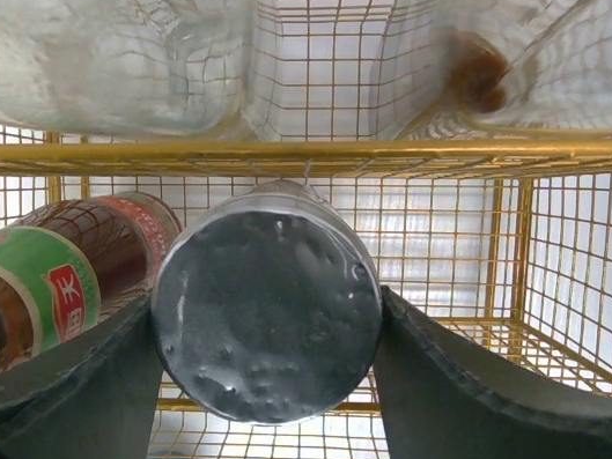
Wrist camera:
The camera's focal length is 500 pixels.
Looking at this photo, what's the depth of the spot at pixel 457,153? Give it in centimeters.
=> 10.4 centimetres
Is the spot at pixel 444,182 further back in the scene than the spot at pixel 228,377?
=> yes
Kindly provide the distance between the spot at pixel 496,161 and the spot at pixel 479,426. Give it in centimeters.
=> 6.5 centimetres
